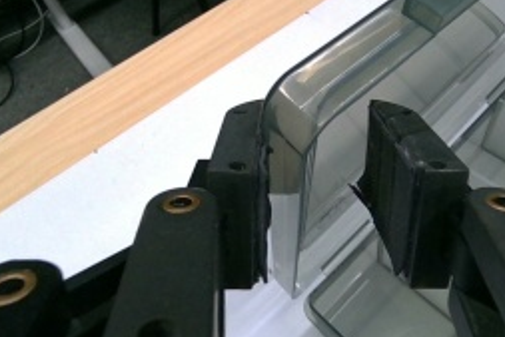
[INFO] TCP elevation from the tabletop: 13.1 cm
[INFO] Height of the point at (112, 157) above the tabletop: 0.0 cm
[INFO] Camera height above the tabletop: 22.0 cm
